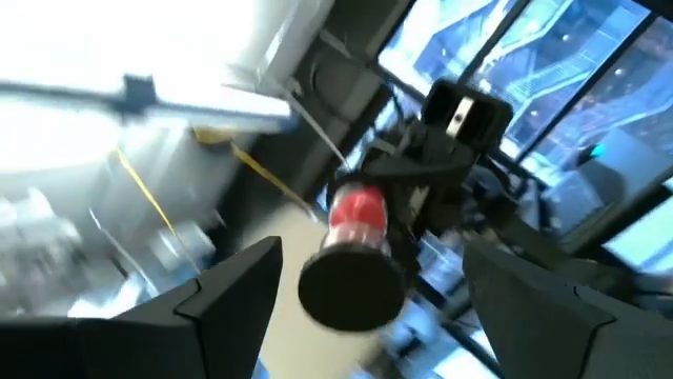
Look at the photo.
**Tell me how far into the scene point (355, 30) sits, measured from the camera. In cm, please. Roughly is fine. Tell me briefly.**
Point (355, 30) appears at a camera distance of 272 centimetres.

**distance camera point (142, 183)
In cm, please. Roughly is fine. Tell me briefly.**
In this image, the depth of point (142, 183) is roughly 232 centimetres.

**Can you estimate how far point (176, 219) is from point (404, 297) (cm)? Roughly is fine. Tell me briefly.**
The direct distance between point (404, 297) and point (176, 219) works out to 306 centimetres.

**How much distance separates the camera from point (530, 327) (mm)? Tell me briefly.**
From the lens, point (530, 327) is about 74 millimetres away.

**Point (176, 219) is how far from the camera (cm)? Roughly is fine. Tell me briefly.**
The z-distance from the camera to point (176, 219) is 286 centimetres.

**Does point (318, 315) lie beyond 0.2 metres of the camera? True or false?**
False

